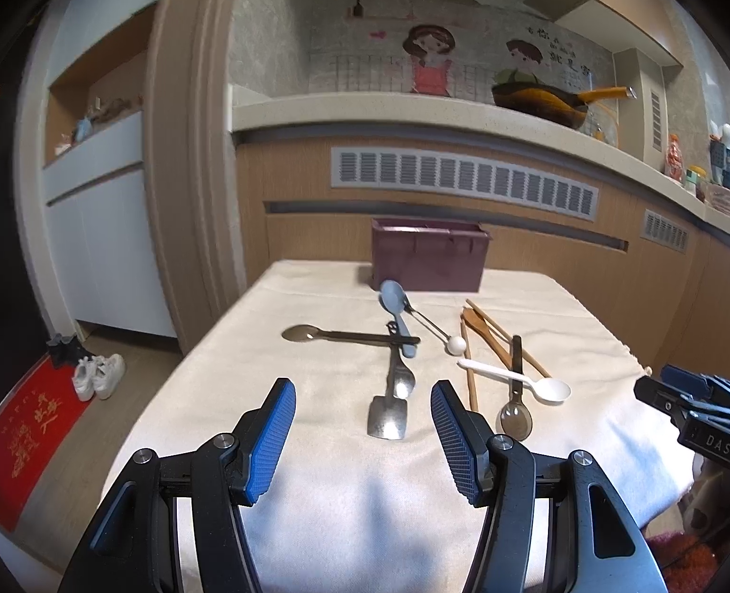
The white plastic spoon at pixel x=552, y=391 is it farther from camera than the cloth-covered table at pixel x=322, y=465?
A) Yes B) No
A
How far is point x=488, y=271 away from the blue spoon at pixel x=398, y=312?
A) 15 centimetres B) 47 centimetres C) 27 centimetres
C
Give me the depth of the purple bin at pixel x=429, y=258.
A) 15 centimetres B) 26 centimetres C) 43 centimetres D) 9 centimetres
C
